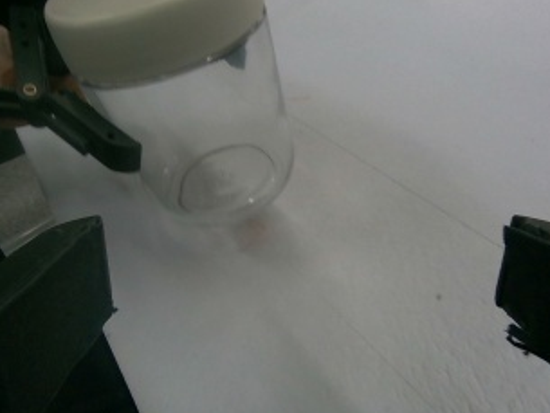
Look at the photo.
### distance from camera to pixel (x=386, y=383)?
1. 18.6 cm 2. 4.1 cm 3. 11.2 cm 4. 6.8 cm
1. 18.6 cm

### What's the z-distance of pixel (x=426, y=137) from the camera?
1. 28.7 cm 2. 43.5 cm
1. 28.7 cm

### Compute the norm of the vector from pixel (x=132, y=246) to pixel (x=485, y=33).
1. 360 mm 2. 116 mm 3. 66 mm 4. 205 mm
1. 360 mm

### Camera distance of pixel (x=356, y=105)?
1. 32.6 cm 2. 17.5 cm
1. 32.6 cm

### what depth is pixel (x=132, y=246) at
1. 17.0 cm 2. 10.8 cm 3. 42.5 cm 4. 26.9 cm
4. 26.9 cm

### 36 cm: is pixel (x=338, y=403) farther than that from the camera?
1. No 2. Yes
1. No

